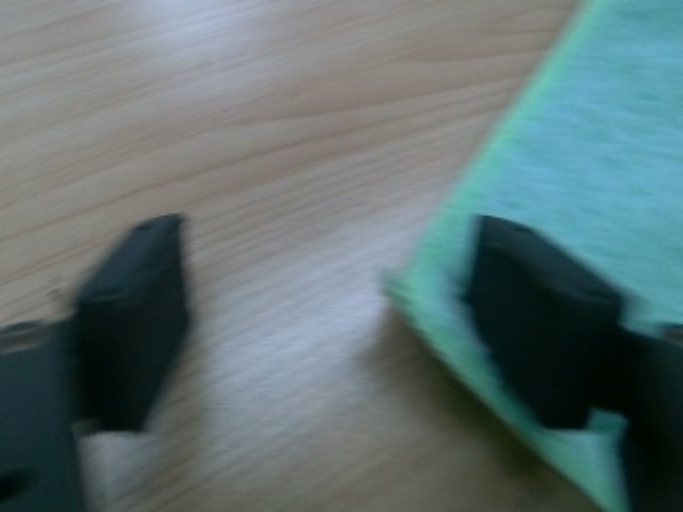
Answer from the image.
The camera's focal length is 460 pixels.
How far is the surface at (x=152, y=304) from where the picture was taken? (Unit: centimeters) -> 6.9 centimeters
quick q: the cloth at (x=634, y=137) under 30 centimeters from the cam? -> yep
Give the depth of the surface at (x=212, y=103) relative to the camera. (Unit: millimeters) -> 131 millimeters
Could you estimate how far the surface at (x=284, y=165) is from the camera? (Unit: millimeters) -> 124 millimeters
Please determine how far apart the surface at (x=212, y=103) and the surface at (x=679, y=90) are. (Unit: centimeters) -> 14.0 centimeters
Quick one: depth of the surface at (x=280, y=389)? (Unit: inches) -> 3.8 inches
